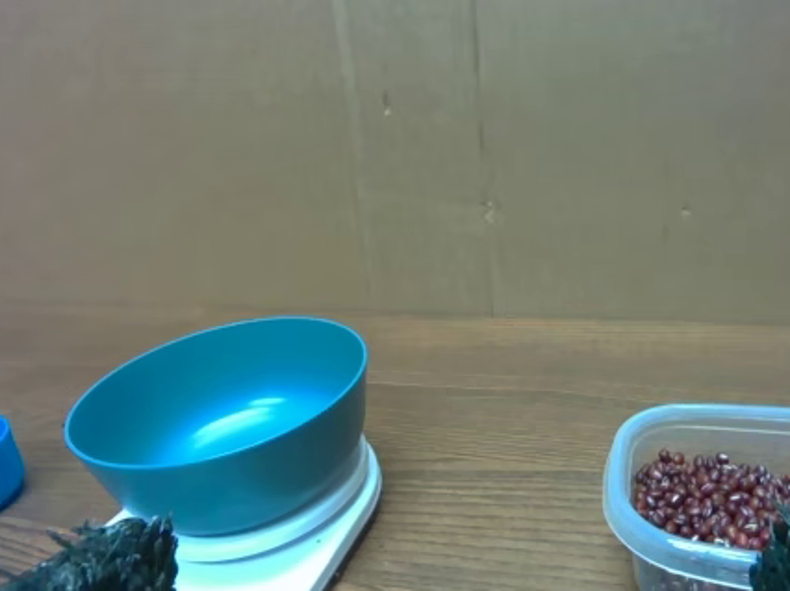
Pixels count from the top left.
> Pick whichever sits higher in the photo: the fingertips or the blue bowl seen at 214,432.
The blue bowl seen at 214,432.
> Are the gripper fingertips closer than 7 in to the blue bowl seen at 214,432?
No.
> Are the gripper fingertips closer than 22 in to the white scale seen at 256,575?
Yes.
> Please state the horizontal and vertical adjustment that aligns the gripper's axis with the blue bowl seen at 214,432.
Left by 7.0 in, down by 6.4 in.
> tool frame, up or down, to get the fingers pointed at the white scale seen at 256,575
Down.
